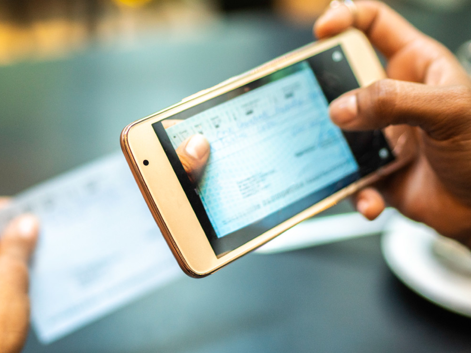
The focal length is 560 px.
Input: How far is the gold smartphone from me, looking through this camera?
a. 56.9 centimetres
b. 32.0 centimetres
Output: b
Input: What's the camera depth reading for the point at column 195, row 206?
a. 17.5 centimetres
b. 52.6 centimetres
c. 30.3 centimetres
Output: c
Input: please estimate depth for the point at column 287, row 260
a. 39.1 centimetres
b. 19.0 centimetres
Output: a
Input: Is the separation between the point at column 268, row 148 and the camera under 60 centimetres?
a. No
b. Yes
Output: b
Input: Depth reading at the point at column 294, row 264?
a. 66.4 centimetres
b. 113.9 centimetres
c. 38.7 centimetres
d. 22.6 centimetres
Output: c
